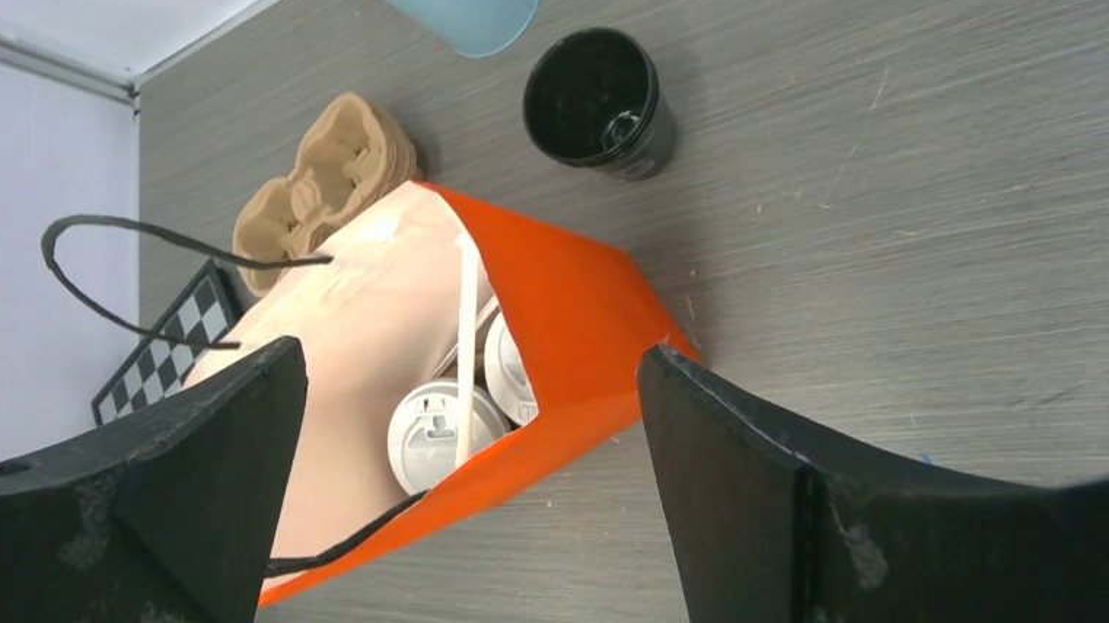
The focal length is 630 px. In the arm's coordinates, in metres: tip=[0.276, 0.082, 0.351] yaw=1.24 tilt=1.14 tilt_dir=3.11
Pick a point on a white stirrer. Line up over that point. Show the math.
White stirrer: pixel (468, 318)
Spot straight below the gripper: (747, 381)
Error right in the picture ~ -0.076 m
Error up in the picture ~ 0.026 m
Picture right, in the arm's axes = (cos(yaw), sin(yaw)) = (cos(1.24), sin(1.24)) = (0.325, 0.946)
Picture up, in the arm's axes = (-sin(yaw), cos(yaw)) = (-0.946, 0.325)
Move = error right * picture right + error up * picture up = -0.076 * (0.325, 0.946) + 0.026 * (-0.946, 0.325) = (-0.049, -0.063) m
Target = tip + move = (0.276, 0.082) + (-0.049, -0.063) = (0.227, 0.019) m
Length of the move = sqrt((-0.049)**2 + (-0.063)**2) = 0.080 m
Lined up before the move (within 0.02 m)? 0.080 >= 0.02, so no
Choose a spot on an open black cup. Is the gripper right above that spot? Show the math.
Open black cup: pixel (596, 102)
Spot straight below the gripper: (747, 381)
Error right in the picture ~ -0.079 m
Error up in the picture ~ 0.202 m
Picture right, in the arm's axes = (cos(yaw), sin(yaw)) = (cos(1.24), sin(1.24)) = (0.325, 0.946)
Picture up, in the arm's axes = (-sin(yaw), cos(yaw)) = (-0.946, 0.325)
Move = error right * picture right + error up * picture up = -0.079 * (0.325, 0.946) + 0.202 * (-0.946, 0.325) = (-0.217, -0.009) m
Target = tip + move = (0.276, 0.082) + (-0.217, -0.009) = (0.059, 0.073) m
Length of the move = sqrt((-0.217)**2 + (-0.009)**2) = 0.217 m
Lined up (within 0.02 m)? 0.217 >= 0.02, so no
